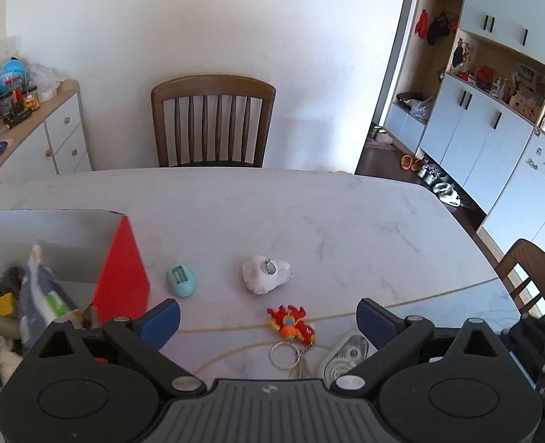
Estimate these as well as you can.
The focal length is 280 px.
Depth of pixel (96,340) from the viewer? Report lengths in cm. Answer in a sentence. The camera is 7.6 cm from pixel (96,340).
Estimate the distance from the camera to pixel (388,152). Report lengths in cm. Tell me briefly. Roughly 259.0 cm from the viewpoint.
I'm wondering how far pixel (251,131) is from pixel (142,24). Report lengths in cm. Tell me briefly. Around 61.5 cm, point to point.
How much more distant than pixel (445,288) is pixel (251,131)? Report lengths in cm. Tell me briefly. Just about 72.4 cm.
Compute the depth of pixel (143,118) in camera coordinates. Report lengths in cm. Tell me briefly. Estimated at 98.7 cm.
